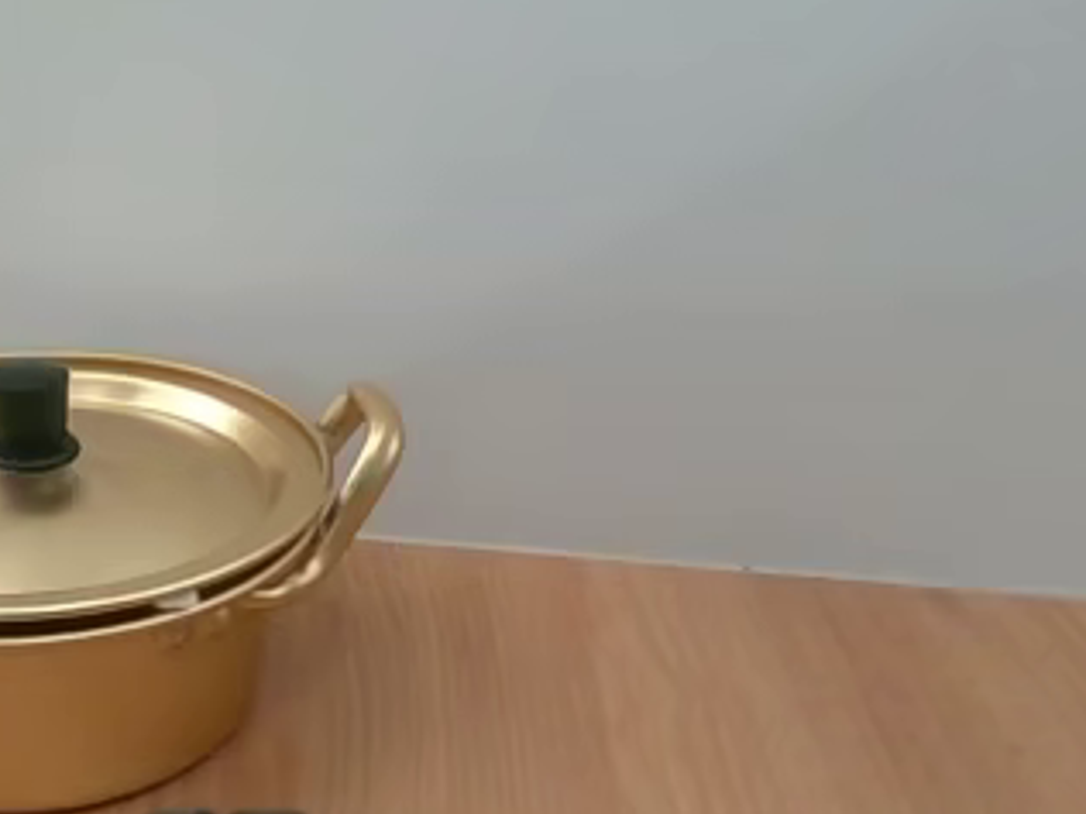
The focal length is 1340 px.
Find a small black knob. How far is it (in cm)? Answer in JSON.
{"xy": [25, 413], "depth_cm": 35.2}
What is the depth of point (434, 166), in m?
0.442
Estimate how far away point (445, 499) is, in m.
0.497
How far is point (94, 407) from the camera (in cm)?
42.0
